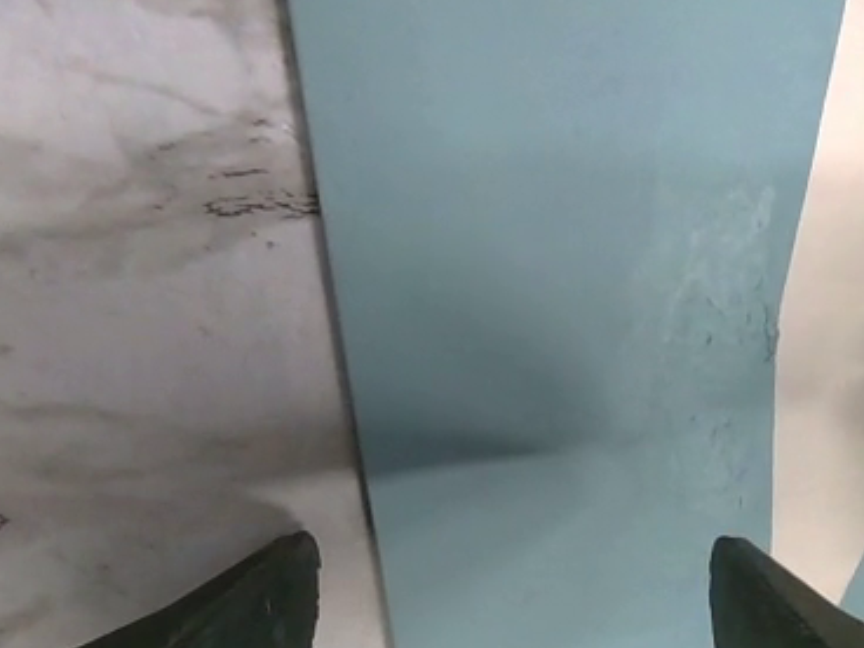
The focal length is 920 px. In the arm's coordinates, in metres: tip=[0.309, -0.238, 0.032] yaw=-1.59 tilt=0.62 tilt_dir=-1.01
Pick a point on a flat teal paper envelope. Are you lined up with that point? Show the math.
Flat teal paper envelope: pixel (545, 219)
Spot straight below the gripper: (462, 502)
Gap right in the image ≈ 0.017 m
Gap up in the image ≈ 0.049 m
Image right, in the arm's axes = (cos(yaw), sin(yaw)) = (cos(-1.59), sin(-1.59)) = (-0.019, -1.000)
Image up, in the arm's axes = (-sin(yaw), cos(yaw)) = (1.000, -0.019)
Move = gap right · image right + gap up · image up = 0.017 · (-0.019, -1.000) + 0.049 · (1.000, -0.019) = (0.049, -0.018) m
Goal = tip + move = (0.309, -0.238) + (0.049, -0.018) = (0.358, -0.256) m
Length of the move = √(0.049² + (-0.018)²) = 0.052 m
Lined up (within 0.02 m)? 0.052 ≥ 0.02, so no
